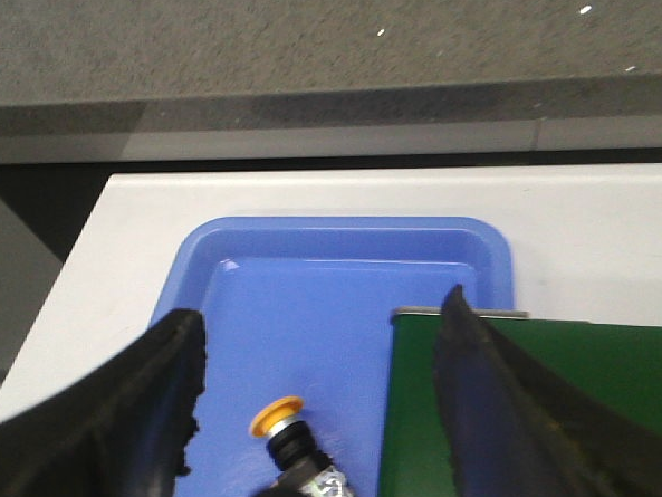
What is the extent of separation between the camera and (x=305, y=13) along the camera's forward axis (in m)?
0.51

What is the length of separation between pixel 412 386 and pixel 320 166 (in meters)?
0.27

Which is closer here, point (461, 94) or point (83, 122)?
point (461, 94)

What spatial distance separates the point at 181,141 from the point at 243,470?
30.0 cm

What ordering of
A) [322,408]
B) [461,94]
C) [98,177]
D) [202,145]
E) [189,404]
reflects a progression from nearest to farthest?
1. [189,404]
2. [322,408]
3. [461,94]
4. [202,145]
5. [98,177]

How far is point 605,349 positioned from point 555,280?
106 mm

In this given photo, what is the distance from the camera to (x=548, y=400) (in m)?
0.08

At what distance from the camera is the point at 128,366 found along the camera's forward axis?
0.09 m

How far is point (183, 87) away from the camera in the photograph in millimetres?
471

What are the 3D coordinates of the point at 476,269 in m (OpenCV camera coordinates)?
(0.109, 0.016, 0.415)

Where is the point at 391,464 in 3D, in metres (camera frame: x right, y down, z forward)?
(0.031, 0.111, 0.293)

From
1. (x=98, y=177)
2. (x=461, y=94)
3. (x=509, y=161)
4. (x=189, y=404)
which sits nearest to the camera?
(x=189, y=404)

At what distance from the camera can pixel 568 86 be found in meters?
0.40

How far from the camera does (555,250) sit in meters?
0.42

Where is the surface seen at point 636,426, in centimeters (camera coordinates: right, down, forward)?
(4.0, 2.3, 7.4)

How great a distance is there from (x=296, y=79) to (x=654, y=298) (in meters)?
0.31

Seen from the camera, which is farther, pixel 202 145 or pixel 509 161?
pixel 202 145

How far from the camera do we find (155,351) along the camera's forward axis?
0.09 metres

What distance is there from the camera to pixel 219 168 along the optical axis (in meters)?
0.55

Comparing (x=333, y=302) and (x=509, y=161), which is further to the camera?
(x=509, y=161)

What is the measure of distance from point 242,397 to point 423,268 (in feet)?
0.54

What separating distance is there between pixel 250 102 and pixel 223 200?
0.10 m

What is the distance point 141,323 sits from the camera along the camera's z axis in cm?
45.1
